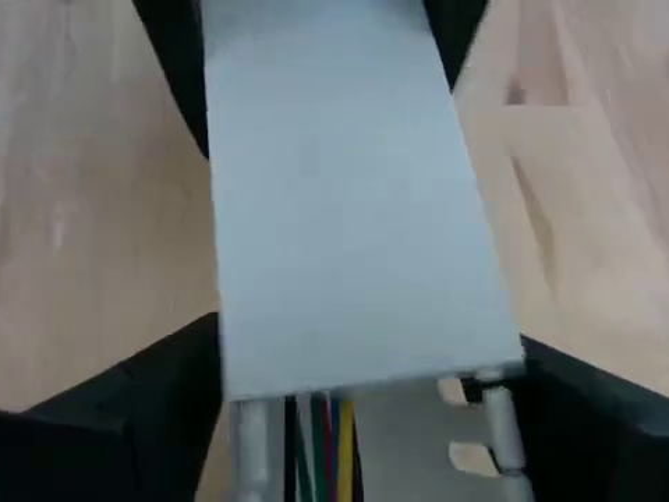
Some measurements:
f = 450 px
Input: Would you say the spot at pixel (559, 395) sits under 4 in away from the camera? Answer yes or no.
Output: yes
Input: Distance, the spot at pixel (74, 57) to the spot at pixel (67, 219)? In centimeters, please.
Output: approximately 6.6 cm
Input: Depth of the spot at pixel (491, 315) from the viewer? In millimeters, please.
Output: approximately 79 mm
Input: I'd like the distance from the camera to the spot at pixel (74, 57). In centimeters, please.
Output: approximately 15.7 cm
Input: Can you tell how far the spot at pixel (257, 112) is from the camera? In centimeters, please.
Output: approximately 9.3 cm
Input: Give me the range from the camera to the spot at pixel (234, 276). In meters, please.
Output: approximately 0.081 m
